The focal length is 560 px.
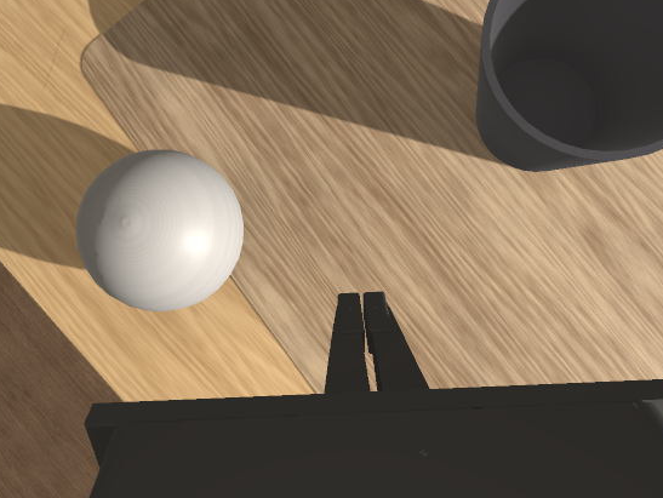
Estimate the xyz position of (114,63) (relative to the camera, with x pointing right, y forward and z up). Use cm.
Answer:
(-11.9, 30.1, 10.2)

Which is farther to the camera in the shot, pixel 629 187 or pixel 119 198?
pixel 629 187

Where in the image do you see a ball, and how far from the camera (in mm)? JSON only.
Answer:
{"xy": [159, 230], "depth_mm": 219}

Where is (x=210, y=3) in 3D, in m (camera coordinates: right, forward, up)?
(-0.066, 0.298, 0.133)

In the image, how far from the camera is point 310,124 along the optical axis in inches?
11.40

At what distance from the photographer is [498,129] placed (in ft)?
0.73

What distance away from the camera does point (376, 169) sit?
28.5 centimetres

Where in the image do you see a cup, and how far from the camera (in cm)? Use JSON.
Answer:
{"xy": [590, 55], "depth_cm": 26.0}

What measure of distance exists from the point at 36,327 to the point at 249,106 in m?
0.87

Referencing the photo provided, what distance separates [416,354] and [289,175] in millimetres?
111

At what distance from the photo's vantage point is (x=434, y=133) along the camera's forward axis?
284mm

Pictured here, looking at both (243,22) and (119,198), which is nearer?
(119,198)

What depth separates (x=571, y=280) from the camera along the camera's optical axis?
0.27 m

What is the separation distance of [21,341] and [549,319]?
3.207 ft

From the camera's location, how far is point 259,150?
29.1cm

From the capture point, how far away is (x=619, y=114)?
0.821 feet

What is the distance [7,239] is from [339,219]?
18.4 centimetres

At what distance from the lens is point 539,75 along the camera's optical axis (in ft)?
0.91
